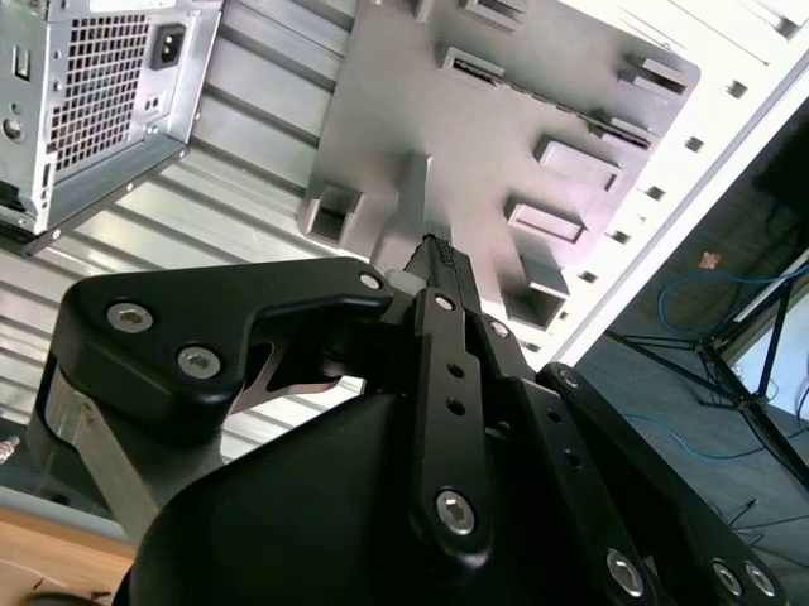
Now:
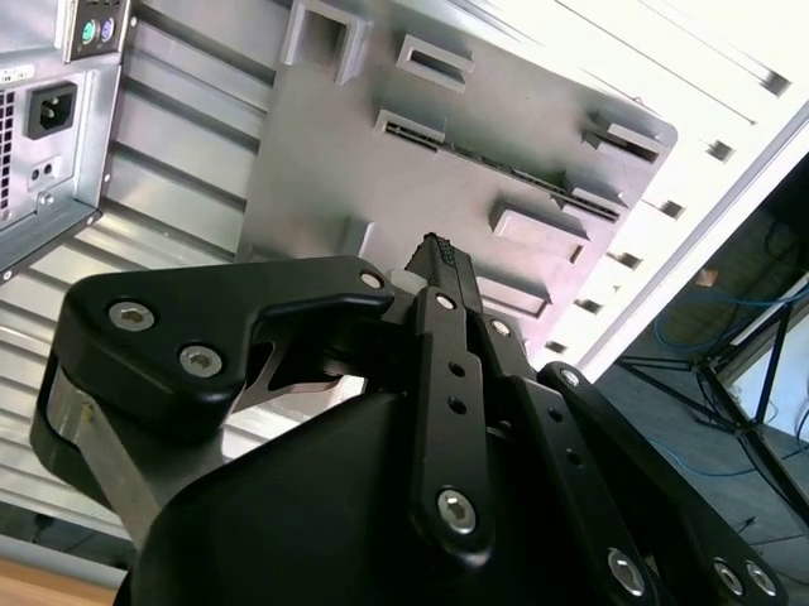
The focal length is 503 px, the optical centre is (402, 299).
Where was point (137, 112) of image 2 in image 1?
[230, 57]
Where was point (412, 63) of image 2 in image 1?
[479, 6]
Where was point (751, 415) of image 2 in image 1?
[753, 390]
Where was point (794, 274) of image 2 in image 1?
[793, 254]
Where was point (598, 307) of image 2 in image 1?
[626, 237]
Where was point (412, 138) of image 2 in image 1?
[476, 72]
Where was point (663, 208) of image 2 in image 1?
[686, 144]
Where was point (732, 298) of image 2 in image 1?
[735, 277]
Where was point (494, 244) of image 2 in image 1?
[538, 175]
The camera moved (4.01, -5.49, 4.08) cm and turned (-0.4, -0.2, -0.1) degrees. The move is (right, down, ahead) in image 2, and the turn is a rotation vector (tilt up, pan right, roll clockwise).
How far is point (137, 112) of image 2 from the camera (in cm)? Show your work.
In image 1: (230, 57)
Lens distortion: small
Without the rotation = (230, 57) rotated by (0.4, 0.2, 0.1) degrees = (232, 53)
Parallax in x = 232 - 137 = 95 px
Pixels from centre = 232 - 402 = -170 px
Depth = (focal length * move right - pixels from centre * move ahead) / parallax = (503 * 4.01 - (-170) * 4.08) / 95 = (2017.03 - (-693.6)) / 95 = 2710.63 / 95 = 28.5 cm
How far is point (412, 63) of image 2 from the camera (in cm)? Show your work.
In image 1: (479, 6)
Lens distortion: small
Without the rotation = (479, 6) rotated by (0.4, 0.2, 0.1) degrees = (482, 1)
Parallax in x = 482 - 412 = 70 px
Pixels from centre = 482 - 402 = 80 px
Depth = (focal length * move right - pixels from centre * move ahead) / parallax = (503 * 4.01 - 80 * 4.08) / 70 = (2017.03 - 326.4) / 70 = 1690.63 / 70 = 24.2 cm
